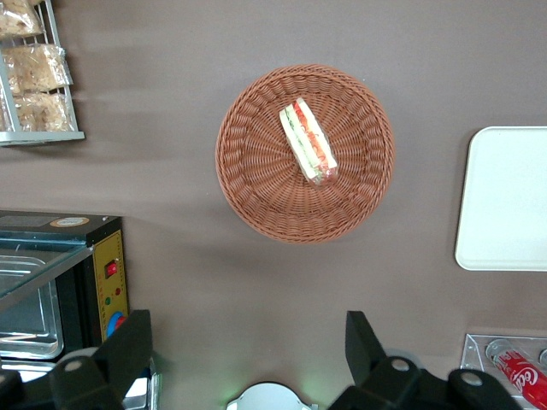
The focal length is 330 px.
Operator: Would the fingertips overshoot the sandwich if the gripper advanced 800 mm? Return a boolean.
Robot: True
Operator: Would the gripper fingertips be able to reach the basket at pixel (248, 180) by moving at most 1000 mm in a straight line? Return a boolean.
Robot: True
Operator: Please indicate whether the sandwich is to the right or left of the gripper jaws in the image.
Robot: Right.
